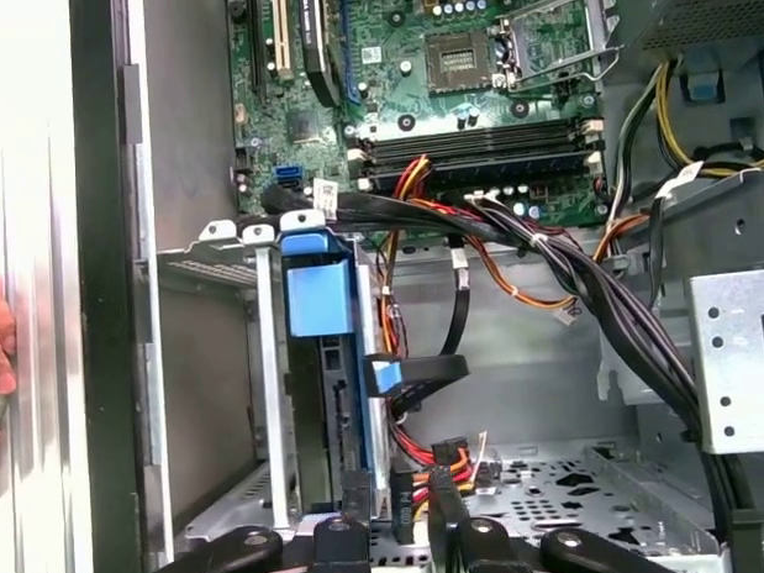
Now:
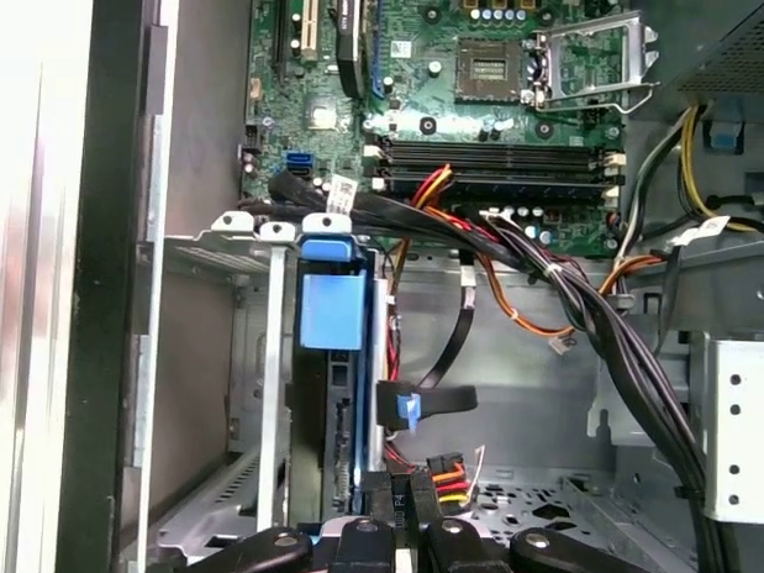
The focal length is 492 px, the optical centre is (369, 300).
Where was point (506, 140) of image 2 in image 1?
[484, 124]
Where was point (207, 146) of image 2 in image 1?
[199, 171]
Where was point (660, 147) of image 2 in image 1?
[637, 107]
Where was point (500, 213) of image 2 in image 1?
[485, 194]
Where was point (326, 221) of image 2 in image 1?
[301, 218]
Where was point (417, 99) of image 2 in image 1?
[393, 99]
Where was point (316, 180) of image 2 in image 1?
[306, 190]
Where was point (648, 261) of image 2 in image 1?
[638, 219]
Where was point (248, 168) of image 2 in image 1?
[242, 188]
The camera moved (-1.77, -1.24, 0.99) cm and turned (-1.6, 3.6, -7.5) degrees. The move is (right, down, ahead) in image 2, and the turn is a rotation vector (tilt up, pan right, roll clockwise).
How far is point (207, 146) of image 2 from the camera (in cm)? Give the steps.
Match in image 1: (199, 171)
Lens distortion: small
Corrected for the turn = (199, 171) rotated by (1.6, -3.6, 7.5) degrees = (182, 129)
Shift in x = 182 - 207 = -25 px
Pixels from centre = 182 - 369 = -187 px
Depth = (focal length * move right - pixels from centre * move ahead) / shift = (492 * (-1.77) - (-187) * 0.99) / (-25) = (-870.84 - (-185.13)) / (-25) = -685.71 / (-25) = 27.4 cm
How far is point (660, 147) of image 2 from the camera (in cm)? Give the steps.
Match in image 1: (637, 107)
Lens distortion: small
Corrected for the turn = (637, 107) rotated by (1.6, -3.6, 7.5) degrees = (624, 132)
Shift in x = 624 - 660 = -36 px
Pixels from centre = 624 - 369 = 255 px
Depth = (focal length * move right - pixels from centre * move ahead) / shift = (492 * (-1.77) - 255 * 0.99) / (-36) = (-870.84 - 252.45) / (-36) = -1123.29 / (-36) = 31.2 cm
